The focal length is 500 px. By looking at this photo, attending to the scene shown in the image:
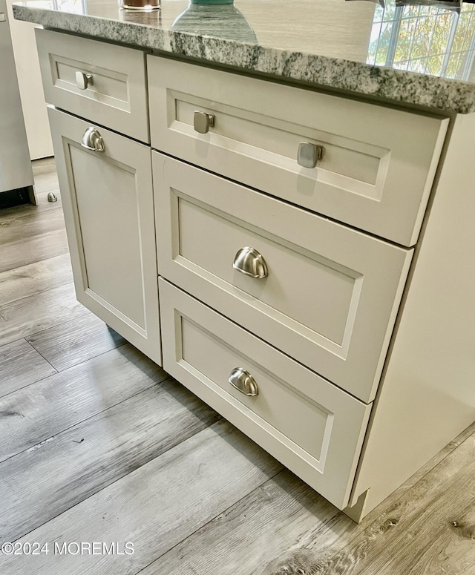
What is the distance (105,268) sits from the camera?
1316 mm

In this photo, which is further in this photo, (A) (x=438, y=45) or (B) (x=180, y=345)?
(B) (x=180, y=345)

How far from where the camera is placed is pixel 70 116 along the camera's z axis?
116 cm

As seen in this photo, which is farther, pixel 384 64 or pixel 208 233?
pixel 208 233

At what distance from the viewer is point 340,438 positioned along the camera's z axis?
0.84 m

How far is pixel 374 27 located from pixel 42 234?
1608 mm

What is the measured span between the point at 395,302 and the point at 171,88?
1.72ft

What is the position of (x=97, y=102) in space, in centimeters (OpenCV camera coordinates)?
(-29, -39, 105)

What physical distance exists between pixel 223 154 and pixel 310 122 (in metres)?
0.19

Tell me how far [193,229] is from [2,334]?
2.83ft

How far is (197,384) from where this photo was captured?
116cm

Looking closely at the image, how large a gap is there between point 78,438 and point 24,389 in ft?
0.79

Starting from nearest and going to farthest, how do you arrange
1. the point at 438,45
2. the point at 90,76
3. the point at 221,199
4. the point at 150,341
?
the point at 438,45, the point at 221,199, the point at 90,76, the point at 150,341

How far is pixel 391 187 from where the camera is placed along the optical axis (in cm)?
62

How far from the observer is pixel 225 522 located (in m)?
1.01

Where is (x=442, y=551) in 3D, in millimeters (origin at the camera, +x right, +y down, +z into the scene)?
(397, 511, 969)

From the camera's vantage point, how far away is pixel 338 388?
81 centimetres

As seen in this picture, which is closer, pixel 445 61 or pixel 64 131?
pixel 445 61

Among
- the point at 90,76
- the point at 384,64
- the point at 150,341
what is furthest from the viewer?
the point at 150,341

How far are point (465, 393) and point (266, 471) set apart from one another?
0.48 metres

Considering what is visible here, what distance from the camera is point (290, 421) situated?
951 millimetres

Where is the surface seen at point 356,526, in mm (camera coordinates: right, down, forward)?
(240, 482, 1011)

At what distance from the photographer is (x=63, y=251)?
6.39 ft
